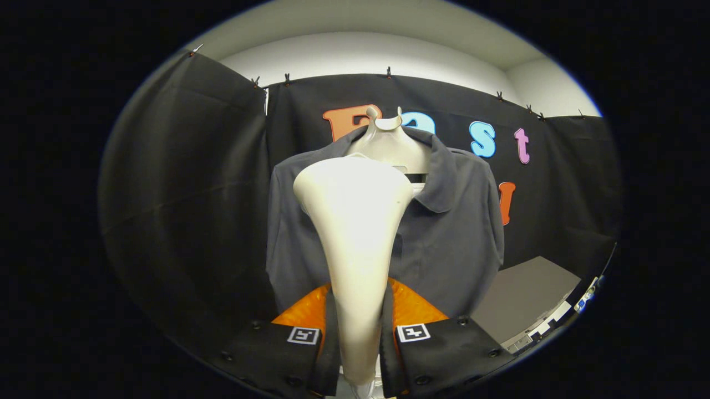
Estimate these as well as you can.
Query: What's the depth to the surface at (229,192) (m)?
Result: 0.554
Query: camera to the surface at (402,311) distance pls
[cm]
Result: 8.8
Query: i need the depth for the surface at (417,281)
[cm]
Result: 27.7
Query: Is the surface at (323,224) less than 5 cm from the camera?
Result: No
